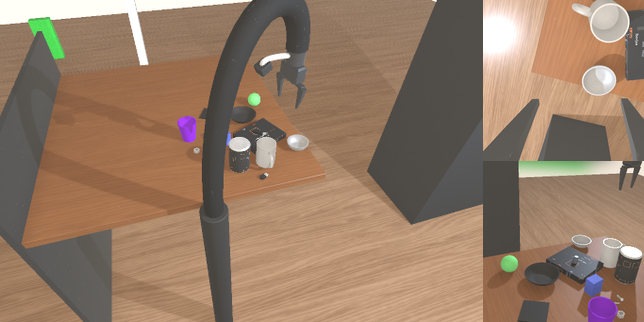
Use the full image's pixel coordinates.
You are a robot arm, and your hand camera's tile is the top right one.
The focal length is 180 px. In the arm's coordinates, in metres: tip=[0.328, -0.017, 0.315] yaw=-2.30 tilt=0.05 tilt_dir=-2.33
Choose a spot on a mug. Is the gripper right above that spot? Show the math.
Mug: pixel (605, 19)
Spot straight below the gripper: (579, 25)
Gap right in the image ≈ 0.056 m
Gap up in the image ≈ 0.014 m
Image right, in the arm's axes = (cos(yaw), sin(yaw)) = (cos(-2.30), sin(-2.30)) = (-0.666, -0.746)
Image up, in the arm's axes = (-sin(yaw), cos(yaw)) = (0.746, -0.666)
Move = gap right × image right + gap up × image up = 0.056 × (-0.666, -0.746) + 0.014 × (0.746, -0.666) = (-0.027, -0.051) m
Target = tip + move = (0.328, -0.017) + (-0.027, -0.051) = (0.301, -0.068) m
Distance to move = √((-0.027)² + (-0.051)²) = 0.058 m
Lined up (within 0.02 m)? 0.058 ≥ 0.02, so no
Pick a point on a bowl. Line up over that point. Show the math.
Bowl: pixel (599, 80)
Spot straight below the gripper: (579, 25)
Gap right in the image ≈ 0.044 m
Gap up in the image ≈ -0.139 m
Image right, in the arm's axes = (cos(yaw), sin(yaw)) = (cos(-2.30), sin(-2.30)) = (-0.666, -0.746)
Image up, in the arm's axes = (-sin(yaw), cos(yaw)) = (0.746, -0.666)
Move = gap right × image right + gap up × image up = 0.044 × (-0.666, -0.746) + (-0.139) × (0.746, -0.666) = (-0.133, 0.060) m
Target = tip + move = (0.328, -0.017) + (-0.133, 0.060) = (0.195, 0.043) m
Distance to move = √((-0.133)² + 0.060²) = 0.146 m
Lined up to begin with (within 0.02 m)? 0.146 ≥ 0.02, so no
